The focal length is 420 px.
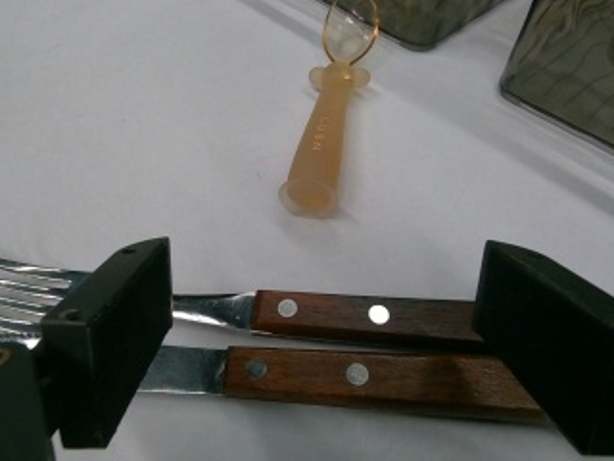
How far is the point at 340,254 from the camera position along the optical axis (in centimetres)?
14.4

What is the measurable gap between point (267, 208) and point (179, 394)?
2.77 inches

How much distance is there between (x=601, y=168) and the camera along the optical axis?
0.167 meters

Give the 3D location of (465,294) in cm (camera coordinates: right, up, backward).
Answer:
(5.0, -2.0, -13.6)

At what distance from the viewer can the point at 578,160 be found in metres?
0.170

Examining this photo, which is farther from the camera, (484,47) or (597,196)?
(484,47)

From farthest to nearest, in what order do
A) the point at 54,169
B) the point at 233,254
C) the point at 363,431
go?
the point at 54,169
the point at 233,254
the point at 363,431

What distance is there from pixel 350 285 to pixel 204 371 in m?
0.053

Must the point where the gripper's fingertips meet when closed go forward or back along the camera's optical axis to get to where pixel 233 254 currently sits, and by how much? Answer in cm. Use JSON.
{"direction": "forward", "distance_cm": 3.1}

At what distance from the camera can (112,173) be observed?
0.544 ft

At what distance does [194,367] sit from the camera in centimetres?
11.6

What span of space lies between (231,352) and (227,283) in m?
0.028

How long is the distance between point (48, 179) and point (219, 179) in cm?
7.1

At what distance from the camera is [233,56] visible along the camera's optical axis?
0.211m

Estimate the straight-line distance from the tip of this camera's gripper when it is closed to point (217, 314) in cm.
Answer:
3.8

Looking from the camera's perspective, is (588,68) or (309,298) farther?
(588,68)

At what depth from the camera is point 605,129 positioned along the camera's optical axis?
0.169 m

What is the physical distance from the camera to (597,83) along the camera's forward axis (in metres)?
0.161

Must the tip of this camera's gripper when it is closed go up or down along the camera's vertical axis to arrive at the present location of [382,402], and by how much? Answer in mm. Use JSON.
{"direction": "down", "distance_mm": 38}

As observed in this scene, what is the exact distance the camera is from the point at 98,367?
6.1cm

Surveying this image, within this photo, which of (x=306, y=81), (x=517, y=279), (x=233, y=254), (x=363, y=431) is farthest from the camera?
(x=306, y=81)

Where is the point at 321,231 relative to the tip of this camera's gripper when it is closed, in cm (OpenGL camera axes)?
(0.3, 0.6, -3.7)

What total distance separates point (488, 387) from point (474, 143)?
4.03 inches

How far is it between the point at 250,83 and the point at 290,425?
15.1cm

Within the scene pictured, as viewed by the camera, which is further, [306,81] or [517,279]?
[306,81]

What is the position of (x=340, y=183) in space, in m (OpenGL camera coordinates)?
(0.013, 0.018, -0.163)

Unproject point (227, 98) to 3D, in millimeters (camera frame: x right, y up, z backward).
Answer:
(-37, 61, -192)
